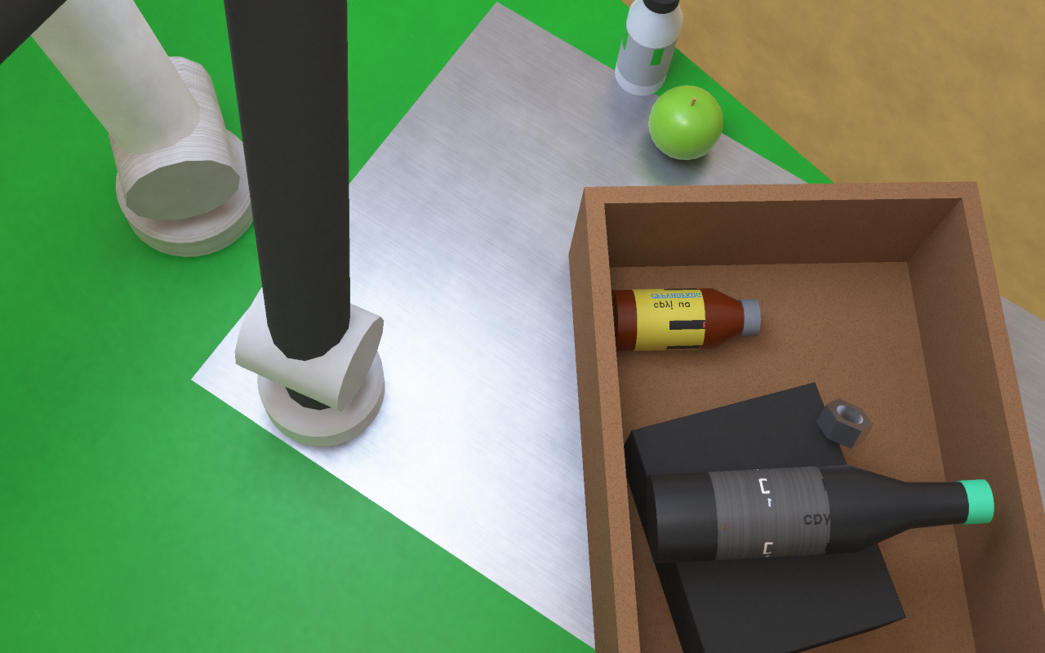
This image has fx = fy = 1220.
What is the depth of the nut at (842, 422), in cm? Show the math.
Real span: about 3.5 cm
Edge pixels: (822, 411), (866, 435)
Span in the image = sqrt((866 - 822)^2 + (435 - 411)^2) = 50 px
Depth = focal length * real span / span in the image = 1220 * 3.5 / 50 = 85.4 cm
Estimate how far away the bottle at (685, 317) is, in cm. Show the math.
Real span: about 4.8 cm
Edge pixels: (685, 288), (687, 349)
Span in the image = sqrt((687 - 685)^2 + (349 - 288)^2) = 61 px
Depth = focal length * real span / span in the image = 1220 * 4.8 / 61 = 96.0 cm
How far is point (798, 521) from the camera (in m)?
0.808
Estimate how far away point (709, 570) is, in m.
0.854
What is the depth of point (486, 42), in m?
1.084
